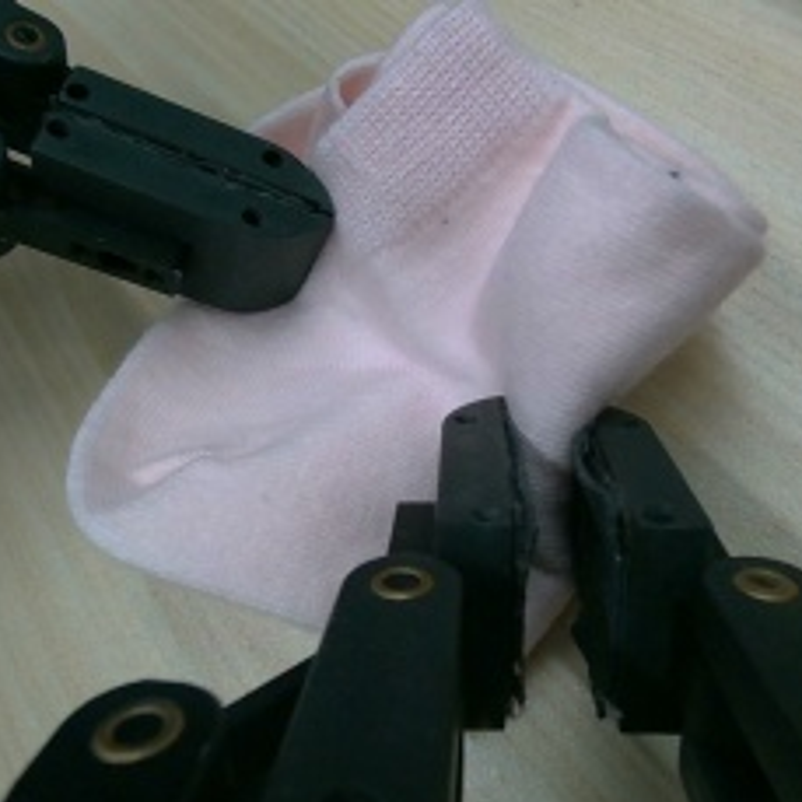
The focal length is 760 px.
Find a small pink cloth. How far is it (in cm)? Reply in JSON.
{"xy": [544, 243], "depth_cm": 8.5}
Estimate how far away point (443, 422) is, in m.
0.090
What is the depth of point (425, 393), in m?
0.100
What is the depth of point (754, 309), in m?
0.118
